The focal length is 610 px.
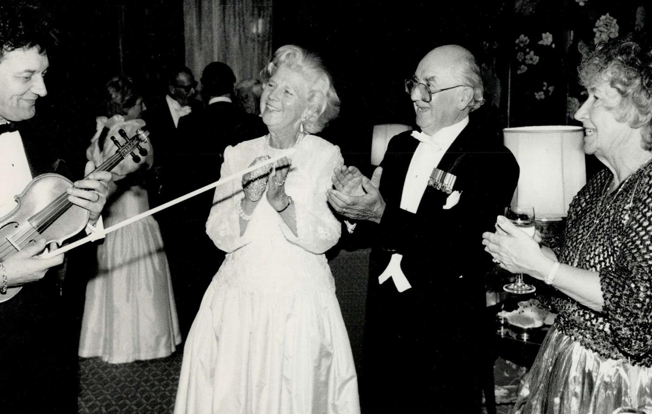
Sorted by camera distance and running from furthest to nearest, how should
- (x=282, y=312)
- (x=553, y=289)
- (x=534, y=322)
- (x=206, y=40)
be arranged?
(x=206, y=40) → (x=534, y=322) → (x=282, y=312) → (x=553, y=289)

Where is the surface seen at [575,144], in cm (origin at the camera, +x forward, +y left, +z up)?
(319, -129, 32)

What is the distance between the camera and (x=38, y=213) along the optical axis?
188 centimetres

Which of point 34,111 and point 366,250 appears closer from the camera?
point 34,111

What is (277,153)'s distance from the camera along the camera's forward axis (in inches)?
92.8

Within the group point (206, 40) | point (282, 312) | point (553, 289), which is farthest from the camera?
point (206, 40)

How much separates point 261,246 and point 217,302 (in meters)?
0.28

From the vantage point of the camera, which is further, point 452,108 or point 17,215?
point 452,108

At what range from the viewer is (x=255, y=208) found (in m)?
2.32

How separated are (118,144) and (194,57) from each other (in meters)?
7.32

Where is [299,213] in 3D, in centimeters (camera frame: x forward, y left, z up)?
(227, 10, -3)

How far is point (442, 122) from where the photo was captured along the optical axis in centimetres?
244

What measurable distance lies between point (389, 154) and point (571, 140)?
3.80ft

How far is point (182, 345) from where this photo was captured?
4.25 metres

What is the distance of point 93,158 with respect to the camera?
3508mm

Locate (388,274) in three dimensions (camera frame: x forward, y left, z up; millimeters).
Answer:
(2413, -246, -267)

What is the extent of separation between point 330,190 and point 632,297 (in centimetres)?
103

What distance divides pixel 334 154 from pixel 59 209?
1025 mm

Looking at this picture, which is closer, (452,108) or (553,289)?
(553,289)

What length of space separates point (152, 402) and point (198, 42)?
260 inches

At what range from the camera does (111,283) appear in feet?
12.7

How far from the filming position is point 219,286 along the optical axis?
2.37m

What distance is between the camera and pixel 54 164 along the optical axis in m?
2.10
